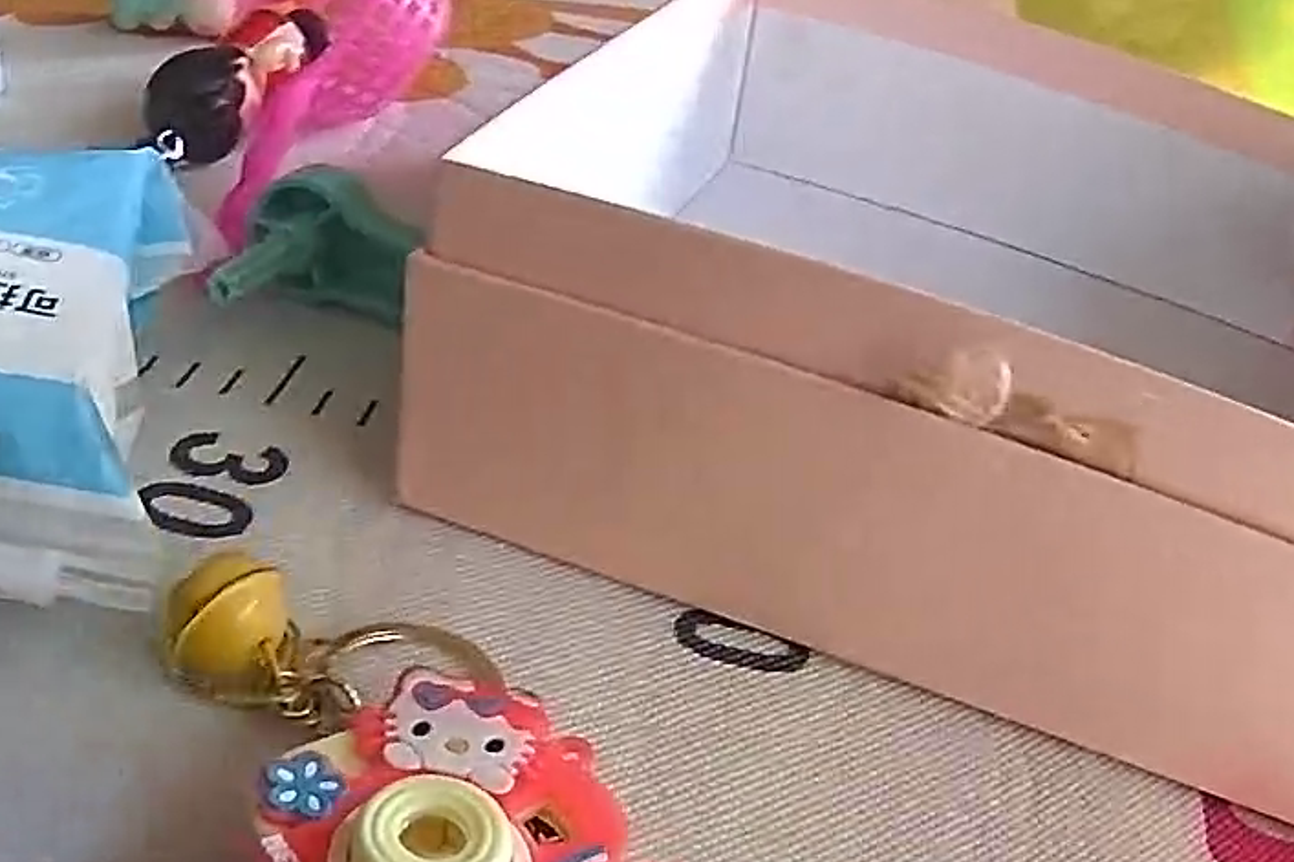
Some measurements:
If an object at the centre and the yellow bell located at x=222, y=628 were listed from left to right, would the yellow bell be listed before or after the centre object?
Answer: before
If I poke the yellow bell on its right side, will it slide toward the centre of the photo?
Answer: no
